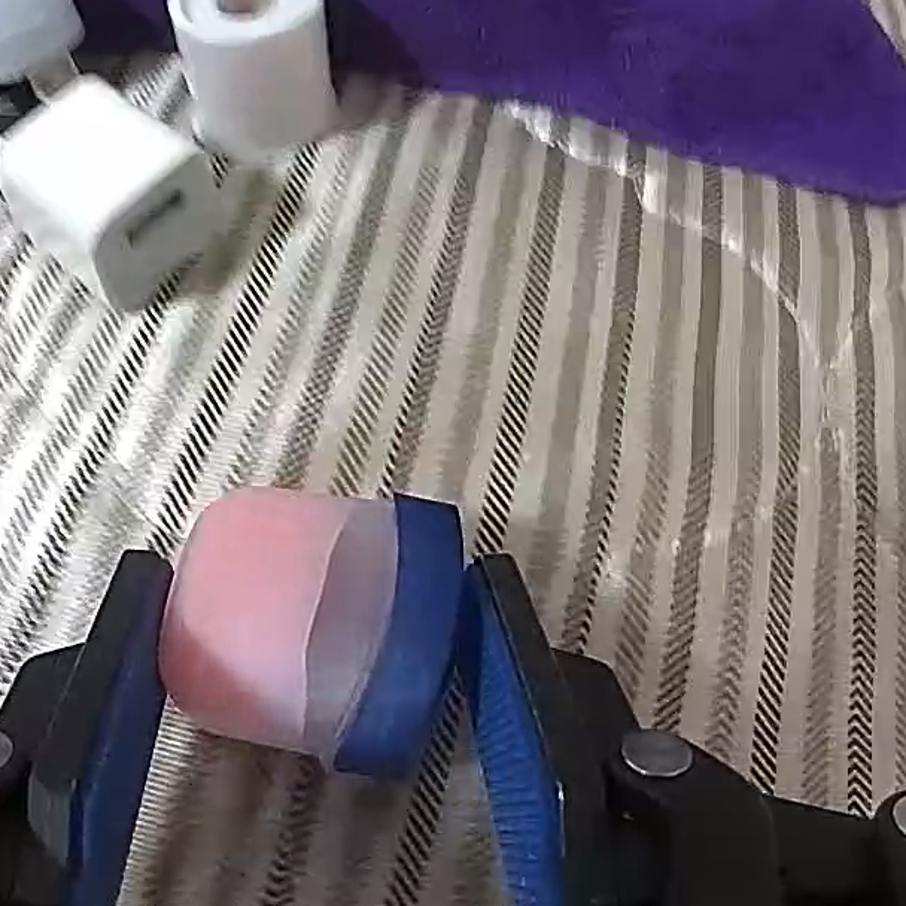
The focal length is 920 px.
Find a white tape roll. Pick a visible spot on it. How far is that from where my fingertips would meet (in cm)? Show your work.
Where the fingertips would meet: pixel (325, 598), depth ~ 12.9 cm
White tape roll: pixel (245, 14), depth ~ 16.7 cm
Ahead = object depth - fingertip depth = 16.7 - 12.9 = 3.8 cm
Right of the fingertips ~ -1.5 cm
Down from the fingertips ~ -10.0 cm
Distance = sqrt(ahead**2 + right**2 + down**2) = sqrt(3.8**2 + (-1.5)**2 + (-10.0)**2) = 10.8 cm
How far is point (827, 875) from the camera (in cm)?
6.2
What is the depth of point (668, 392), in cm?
14.6
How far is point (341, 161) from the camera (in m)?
0.175
